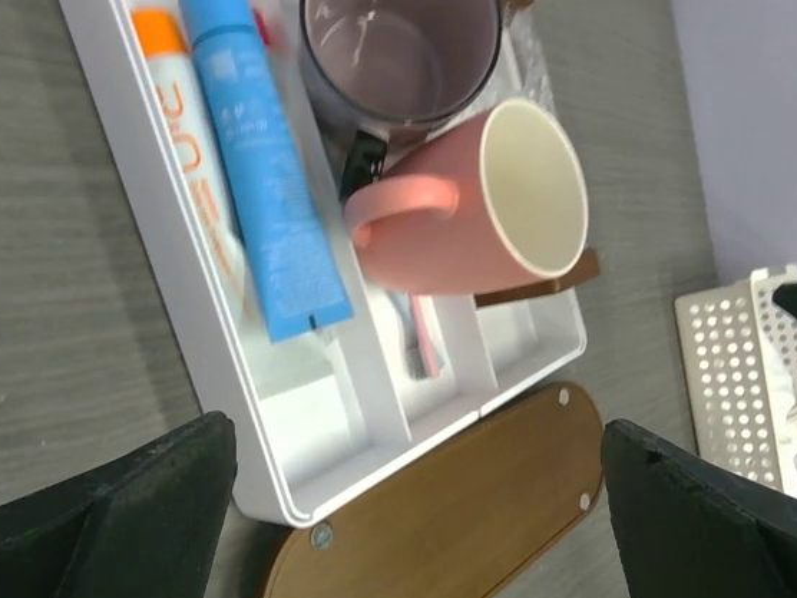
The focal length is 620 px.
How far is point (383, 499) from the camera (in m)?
0.315
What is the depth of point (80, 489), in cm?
9.2
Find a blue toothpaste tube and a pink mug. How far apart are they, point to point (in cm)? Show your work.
Blue toothpaste tube: pixel (301, 290), depth ≈ 26.8 cm
Pink mug: pixel (469, 222), depth ≈ 25.9 cm
Difference in the image plane ≈ 7.7 cm
Depth difference = 26.8 − 25.9 = 0.9 cm
Total distance = √(difference in the image plane² + depth difference²) = √(7.7² + 0.9²) = 7.8 cm
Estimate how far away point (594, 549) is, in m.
0.502
